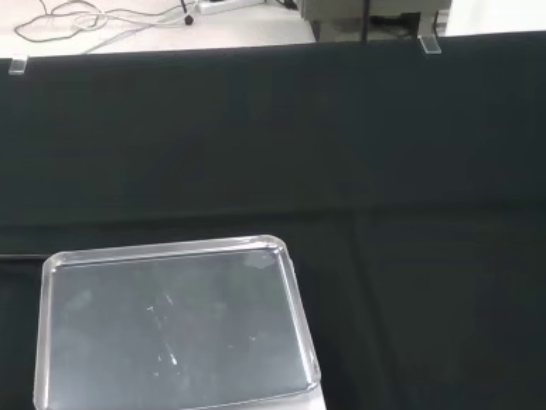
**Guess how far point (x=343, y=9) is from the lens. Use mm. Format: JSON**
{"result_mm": 2624}

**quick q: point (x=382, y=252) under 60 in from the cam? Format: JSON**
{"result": true}

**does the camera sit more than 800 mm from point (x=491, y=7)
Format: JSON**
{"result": true}

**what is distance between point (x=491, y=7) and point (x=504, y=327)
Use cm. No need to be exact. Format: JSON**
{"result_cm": 117}

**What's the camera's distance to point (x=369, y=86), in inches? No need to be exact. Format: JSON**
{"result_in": 39}

